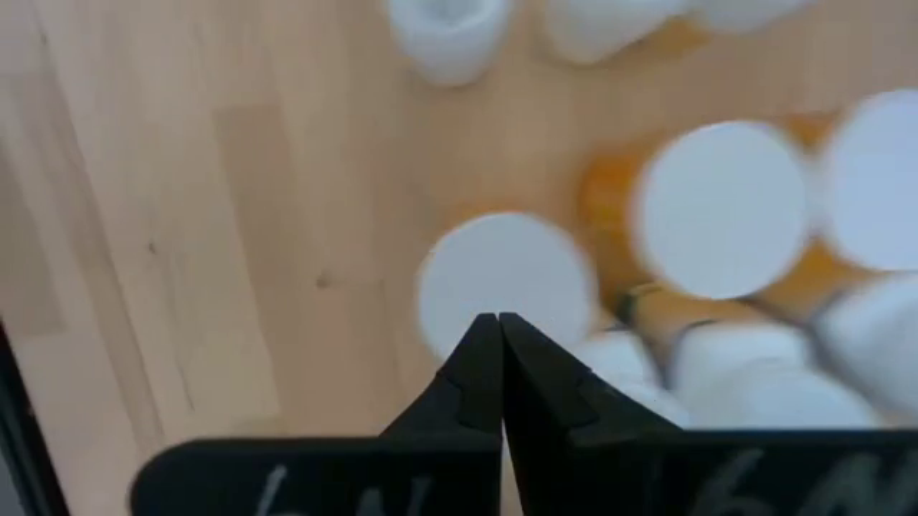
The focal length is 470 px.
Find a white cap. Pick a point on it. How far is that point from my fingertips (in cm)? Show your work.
Where the fingertips would meet: pixel (502, 337), depth ≈ 10.9 cm
White cap: pixel (722, 207), depth ≈ 11.4 cm
Ahead = object depth - fingertip depth = 11.4 - 10.9 = 0.5 cm
Right of the fingertips ≈ 5.4 cm
Down from the fingertips ≈ -3.1 cm
Distance = sqrt(ahead^2 + right^2 + down^2) = sqrt(0.5^2 + 5.4^2 + (-3.1)^2) = 6.2 cm
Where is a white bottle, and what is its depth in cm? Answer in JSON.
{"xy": [448, 30], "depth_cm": 11.3}
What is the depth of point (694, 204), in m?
0.114
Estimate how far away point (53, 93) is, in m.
0.308
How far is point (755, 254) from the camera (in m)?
0.117
